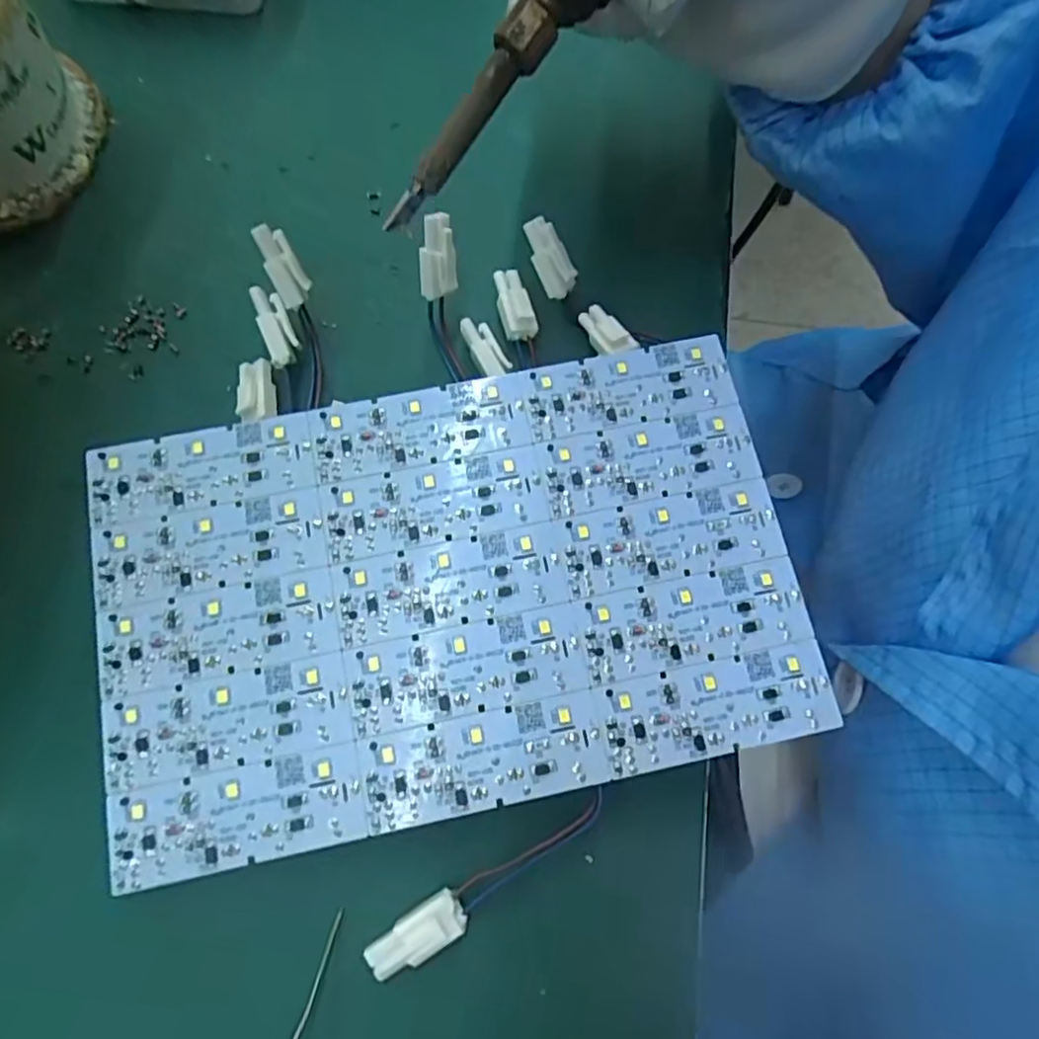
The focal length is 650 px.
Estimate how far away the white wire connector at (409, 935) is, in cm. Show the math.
Endpoints: (370, 968), (462, 905)
Real size ≈ 2.8 cm
Size in the image = √((462 - 370)² + (968 - 905)²) = 112 px
Depth = focal length × real size / size in the image = 650 × 2.8 / 112 = 16.2 cm
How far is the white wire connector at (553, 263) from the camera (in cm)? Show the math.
Endpoints: (529, 220), (567, 296)
Real size ≈ 2.9 cm
Size in the image = √((567 - 529)² + (296 - 220)²) = 85 px
Depth = focal length × real size / size in the image = 650 × 2.9 / 85 = 22.2 cm
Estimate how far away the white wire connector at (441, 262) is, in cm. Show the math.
Endpoints: (434, 212), (439, 299)
Real size ≈ 2.8 cm
Size in the image = √((439 - 434)² + (299 - 212)²) = 87 px
Depth = focal length × real size / size in the image = 650 × 2.8 / 87 = 20.9 cm
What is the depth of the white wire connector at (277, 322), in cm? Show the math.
Endpoints: (257, 285), (287, 365)
Real size ≈ 2.8 cm
Size in the image = √((287 - 257)² + (365 - 285)²) = 85 px
Depth = focal length × real size / size in the image = 650 × 2.8 / 85 = 21.4 cm
